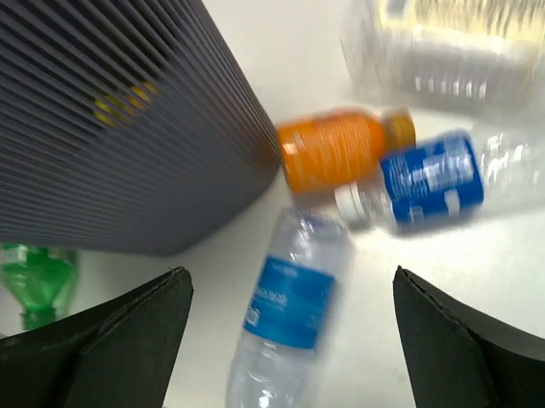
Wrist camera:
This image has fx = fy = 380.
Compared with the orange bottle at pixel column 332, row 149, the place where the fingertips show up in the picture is lower.
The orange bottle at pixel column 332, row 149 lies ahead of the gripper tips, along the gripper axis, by 6.5 inches.
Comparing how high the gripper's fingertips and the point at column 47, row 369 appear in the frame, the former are higher.
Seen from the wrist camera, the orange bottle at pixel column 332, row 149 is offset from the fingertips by 1.0 inches to the right.
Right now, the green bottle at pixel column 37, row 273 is 14.5 inches from the gripper tips.
